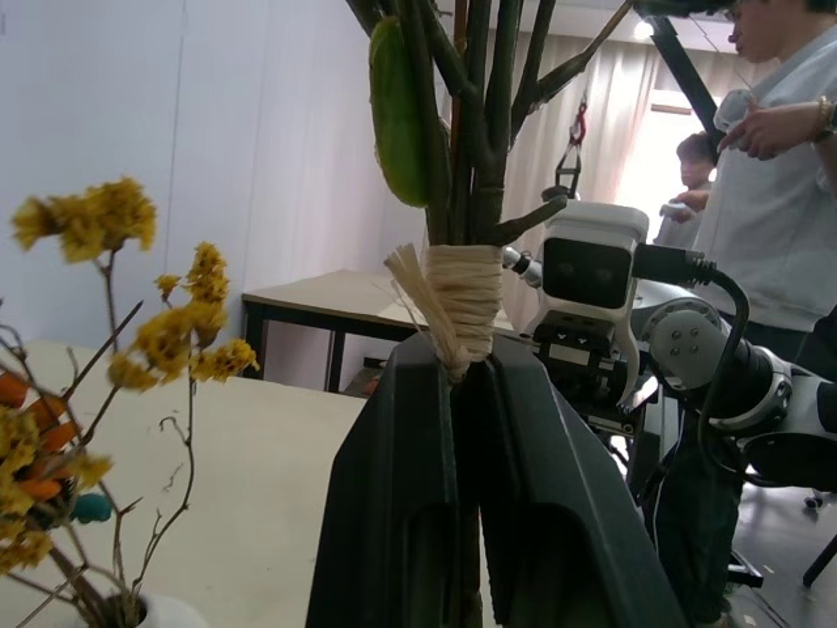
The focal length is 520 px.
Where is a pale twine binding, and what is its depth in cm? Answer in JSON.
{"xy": [458, 295], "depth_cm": 8.5}
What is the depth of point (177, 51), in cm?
90.1
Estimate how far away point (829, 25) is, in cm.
96.4
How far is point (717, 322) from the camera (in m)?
0.31
